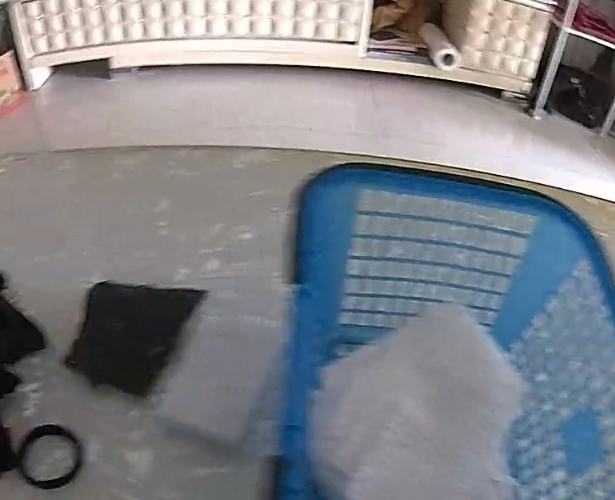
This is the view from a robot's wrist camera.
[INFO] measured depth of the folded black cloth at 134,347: 31cm
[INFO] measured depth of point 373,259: 29cm
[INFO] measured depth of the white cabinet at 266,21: 139cm
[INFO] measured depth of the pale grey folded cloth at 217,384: 31cm
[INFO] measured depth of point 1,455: 25cm
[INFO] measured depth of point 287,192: 45cm
